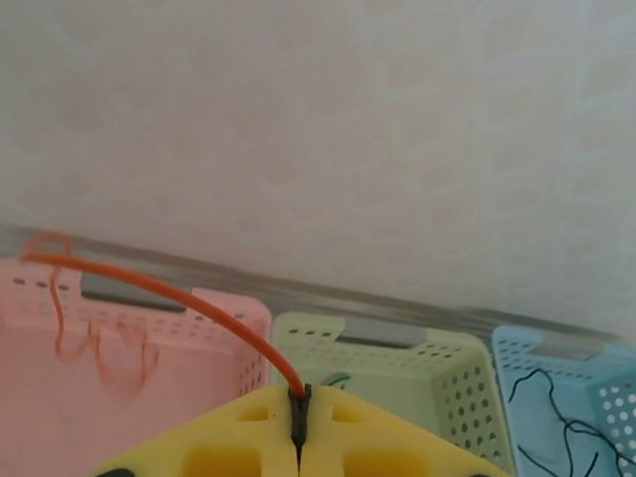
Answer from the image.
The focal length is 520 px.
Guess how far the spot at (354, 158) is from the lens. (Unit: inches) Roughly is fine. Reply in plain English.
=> Around 13 inches.
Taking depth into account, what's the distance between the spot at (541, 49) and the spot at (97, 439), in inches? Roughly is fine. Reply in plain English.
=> It comes to 15 inches.
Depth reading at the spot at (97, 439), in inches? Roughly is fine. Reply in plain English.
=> The spot at (97, 439) sits about 15 inches away.
